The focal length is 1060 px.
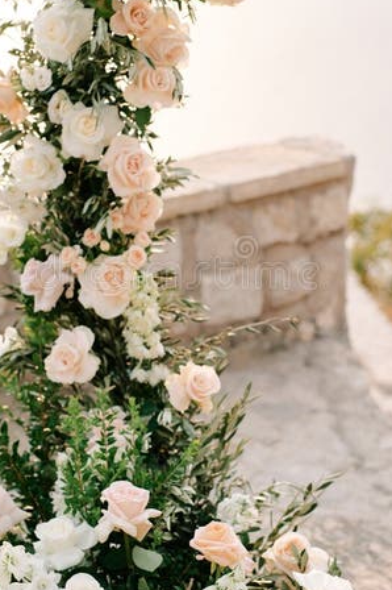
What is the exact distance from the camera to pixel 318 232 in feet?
11.6

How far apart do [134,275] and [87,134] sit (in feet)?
0.85

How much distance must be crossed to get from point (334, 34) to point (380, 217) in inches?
92.1

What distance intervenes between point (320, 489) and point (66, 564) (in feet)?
1.47

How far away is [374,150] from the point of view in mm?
10177

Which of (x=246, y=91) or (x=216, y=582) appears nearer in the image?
(x=216, y=582)

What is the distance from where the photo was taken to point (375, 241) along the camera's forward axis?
9094 mm

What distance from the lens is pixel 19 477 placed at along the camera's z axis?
5.61 ft

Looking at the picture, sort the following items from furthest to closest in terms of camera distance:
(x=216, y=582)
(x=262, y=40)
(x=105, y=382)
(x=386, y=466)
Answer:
(x=262, y=40) → (x=386, y=466) → (x=105, y=382) → (x=216, y=582)

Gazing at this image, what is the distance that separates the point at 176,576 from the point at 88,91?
0.75 metres

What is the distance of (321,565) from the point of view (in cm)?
168

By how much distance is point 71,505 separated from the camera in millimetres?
1526

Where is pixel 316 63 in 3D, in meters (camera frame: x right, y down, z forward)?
(1.14, -2.18, 10.01)

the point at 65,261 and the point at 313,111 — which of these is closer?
the point at 65,261

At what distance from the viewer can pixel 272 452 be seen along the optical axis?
2.98 metres

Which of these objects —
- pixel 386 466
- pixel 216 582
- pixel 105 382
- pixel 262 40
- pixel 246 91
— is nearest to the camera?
pixel 216 582

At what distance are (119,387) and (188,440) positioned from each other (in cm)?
15

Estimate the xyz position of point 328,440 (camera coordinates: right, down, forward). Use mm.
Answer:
(378, 415, 3064)

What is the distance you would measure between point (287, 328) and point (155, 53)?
197 centimetres

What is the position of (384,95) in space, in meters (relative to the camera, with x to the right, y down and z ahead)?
(1.90, -2.01, 10.69)

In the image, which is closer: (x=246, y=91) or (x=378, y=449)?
(x=378, y=449)

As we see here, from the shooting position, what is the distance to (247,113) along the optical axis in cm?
662

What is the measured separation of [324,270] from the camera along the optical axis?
11.8ft
